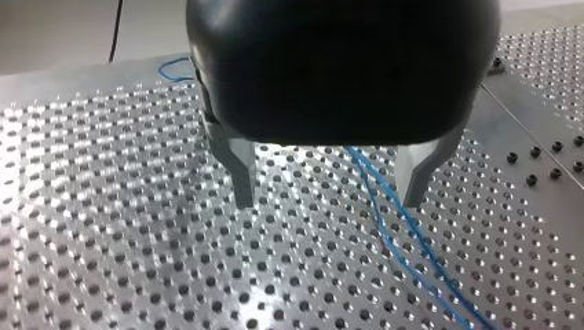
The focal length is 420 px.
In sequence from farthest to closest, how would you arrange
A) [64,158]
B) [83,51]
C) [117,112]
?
[83,51], [117,112], [64,158]

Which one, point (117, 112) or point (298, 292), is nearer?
point (298, 292)

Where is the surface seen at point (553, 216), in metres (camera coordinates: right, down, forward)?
(0.233, 0.035, 0.381)

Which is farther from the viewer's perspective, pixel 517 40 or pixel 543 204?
pixel 517 40

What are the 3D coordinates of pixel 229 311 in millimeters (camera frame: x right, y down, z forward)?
(-48, 96, 301)

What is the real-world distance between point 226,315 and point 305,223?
0.099 meters

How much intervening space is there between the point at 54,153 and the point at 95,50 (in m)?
1.117

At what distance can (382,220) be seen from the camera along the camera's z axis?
0.363 metres

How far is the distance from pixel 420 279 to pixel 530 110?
27.4cm

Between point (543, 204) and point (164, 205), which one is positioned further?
point (543, 204)

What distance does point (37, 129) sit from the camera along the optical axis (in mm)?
399

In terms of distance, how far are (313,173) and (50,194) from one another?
0.226 m

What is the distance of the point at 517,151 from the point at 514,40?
22.5 cm

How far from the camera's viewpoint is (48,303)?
0.295m

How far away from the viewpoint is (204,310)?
30.1 centimetres

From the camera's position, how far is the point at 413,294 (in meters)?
0.321

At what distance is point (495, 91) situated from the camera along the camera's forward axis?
49.5 cm

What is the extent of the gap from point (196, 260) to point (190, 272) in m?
0.011

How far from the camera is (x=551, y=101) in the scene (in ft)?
1.615

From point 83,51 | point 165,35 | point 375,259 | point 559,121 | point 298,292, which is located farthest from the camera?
point 165,35

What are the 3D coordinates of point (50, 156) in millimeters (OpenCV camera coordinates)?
(-222, -20, 379)

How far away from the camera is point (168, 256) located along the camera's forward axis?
325 millimetres

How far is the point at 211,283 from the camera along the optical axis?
314mm
